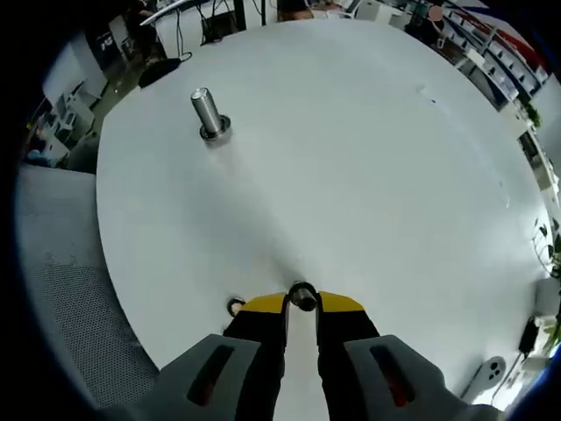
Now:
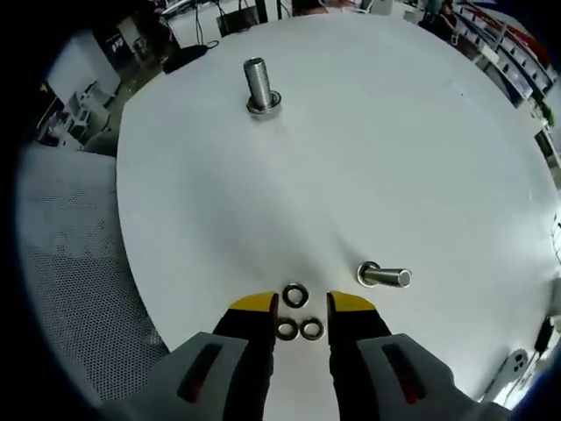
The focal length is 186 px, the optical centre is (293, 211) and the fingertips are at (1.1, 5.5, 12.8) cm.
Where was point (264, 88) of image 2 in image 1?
[212, 115]
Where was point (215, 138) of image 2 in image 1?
[175, 162]
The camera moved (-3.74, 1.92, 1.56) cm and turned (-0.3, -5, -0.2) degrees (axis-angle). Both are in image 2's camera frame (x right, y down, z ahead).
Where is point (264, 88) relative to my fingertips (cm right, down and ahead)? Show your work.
Same point in image 1: (212, 115)
Lens distortion: too large to triangulate
Depth by eye ≈ 13.9 cm
Right of the camera ≈ -2.7 cm
Down from the camera ≈ -11.1 cm
Offset = (right, down, depth) - fingertips = (-2.7, -11.1, 13.9) - (1.1, 5.5, 12.8) = (-3.8, -16.6, 1.1) cm
Would the fingertips close on that exact spot? no
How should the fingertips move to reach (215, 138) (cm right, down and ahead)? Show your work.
Same point in image 1: (175, 162)
Lens distortion: significant, but it mostly cancels in the depth
Corrected for the turn = (175, 162) rotated by (0.3, 5, 0.2) degrees = (197, 163)
Disparity in y = 163 - 138 = 25 px
Pixels from centre = 163 - 211 = -48 px
Depth = (focal length * move down - pixels from centre * move ahead) / disparity = (186 * 1.92 - (-48) * 1.56) / 25 = (357.12 - (-74.88)) / 25 = 432 / 25 = 17.3 cm
Right of the camera ≈ -8.3 cm
Down from the camera ≈ -7.7 cm
Offset = (right, down, depth) - fingertips = (-8.3, -7.7, 17.3) - (1.1, 5.5, 12.8) = (-9.4, -13.2, 4.5) cm
Would the fingertips close on that exact spot? no
